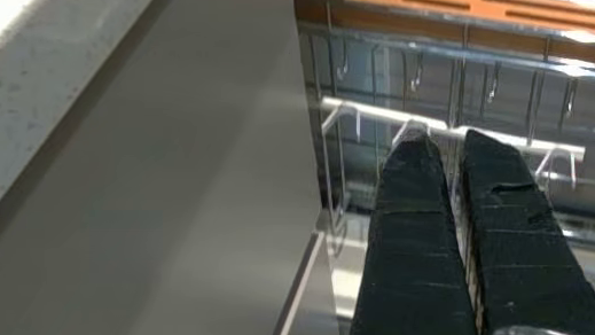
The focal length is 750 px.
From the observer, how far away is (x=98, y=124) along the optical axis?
1.004ft

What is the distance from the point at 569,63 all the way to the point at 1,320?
0.50m

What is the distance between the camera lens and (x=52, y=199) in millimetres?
285

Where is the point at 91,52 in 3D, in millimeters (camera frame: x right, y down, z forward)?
(-66, -37, 251)

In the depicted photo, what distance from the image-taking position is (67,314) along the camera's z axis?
30.3cm

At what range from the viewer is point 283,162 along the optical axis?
552 millimetres

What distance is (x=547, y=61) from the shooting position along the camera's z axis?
626mm

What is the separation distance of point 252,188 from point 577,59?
310 mm

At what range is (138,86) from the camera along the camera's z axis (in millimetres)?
332

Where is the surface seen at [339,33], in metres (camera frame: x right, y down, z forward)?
(0.039, -0.122, 0.691)

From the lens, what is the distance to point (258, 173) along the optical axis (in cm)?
49.9

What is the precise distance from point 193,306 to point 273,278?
0.453 feet

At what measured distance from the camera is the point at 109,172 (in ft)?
1.05

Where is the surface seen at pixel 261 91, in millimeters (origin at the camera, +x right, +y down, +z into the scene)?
(-22, -48, 480)

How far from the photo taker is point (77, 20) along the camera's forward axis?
0.793 feet
